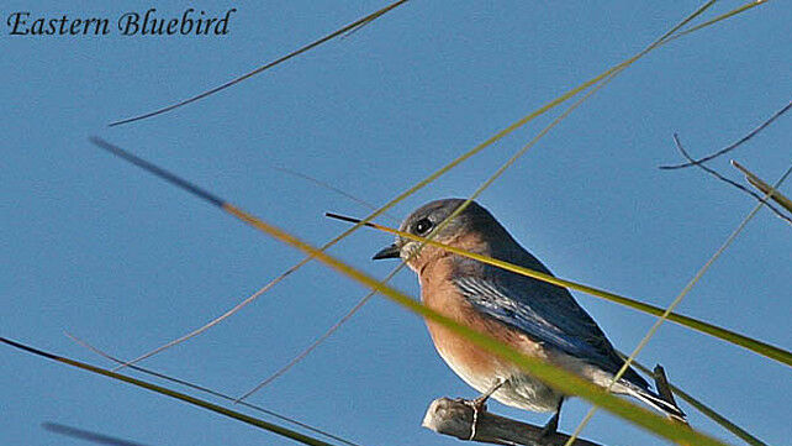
Comparing the surface at <494, 378> and the surface at <482, 237>, the smaller distance from the camera belongs to the surface at <494, 378>.
From the viewpoint of this photo, the eastern bluebird is 80cm away.
Measured in 3D, the distance from the surface at <482, 237> to the surface at <538, 310> is 11cm.
As the crow flies, the surface at <494, 378> to the eastern bluebird near <507, 313> is 4cm.
